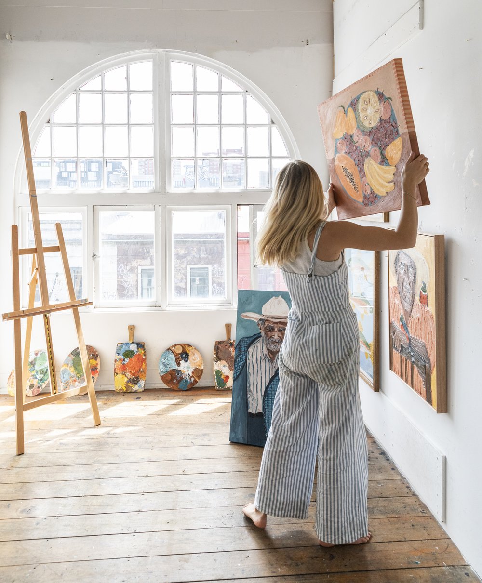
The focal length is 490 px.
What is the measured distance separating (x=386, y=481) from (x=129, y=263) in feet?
8.89

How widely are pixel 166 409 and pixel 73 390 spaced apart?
0.73 m

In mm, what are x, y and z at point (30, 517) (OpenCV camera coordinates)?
(-1014, 1086, 2342)

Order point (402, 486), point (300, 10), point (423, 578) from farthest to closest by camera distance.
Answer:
point (300, 10), point (402, 486), point (423, 578)

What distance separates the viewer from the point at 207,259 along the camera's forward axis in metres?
4.32

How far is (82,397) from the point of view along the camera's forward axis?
159 inches

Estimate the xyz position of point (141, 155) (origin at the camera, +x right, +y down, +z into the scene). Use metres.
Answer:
(-0.86, -1.18, 4.23)

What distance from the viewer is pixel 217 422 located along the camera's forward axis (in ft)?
11.5

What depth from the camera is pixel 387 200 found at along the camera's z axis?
2133 millimetres

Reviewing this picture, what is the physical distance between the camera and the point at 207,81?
422 cm

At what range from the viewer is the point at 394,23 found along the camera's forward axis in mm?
2666

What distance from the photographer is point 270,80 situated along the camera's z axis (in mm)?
4145

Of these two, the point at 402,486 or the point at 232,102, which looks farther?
the point at 232,102

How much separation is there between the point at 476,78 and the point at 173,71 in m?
2.97

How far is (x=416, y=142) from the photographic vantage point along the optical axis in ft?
6.09

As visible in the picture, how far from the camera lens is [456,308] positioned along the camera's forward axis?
205 cm

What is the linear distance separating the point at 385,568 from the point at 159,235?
309 centimetres

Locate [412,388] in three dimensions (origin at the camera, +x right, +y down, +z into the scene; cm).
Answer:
(87, 49, 247)

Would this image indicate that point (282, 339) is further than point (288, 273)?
Yes

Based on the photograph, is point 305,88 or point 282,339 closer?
point 282,339

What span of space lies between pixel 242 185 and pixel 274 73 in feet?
3.17

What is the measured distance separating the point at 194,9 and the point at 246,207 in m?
1.67

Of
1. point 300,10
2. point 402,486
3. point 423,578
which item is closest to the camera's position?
point 423,578
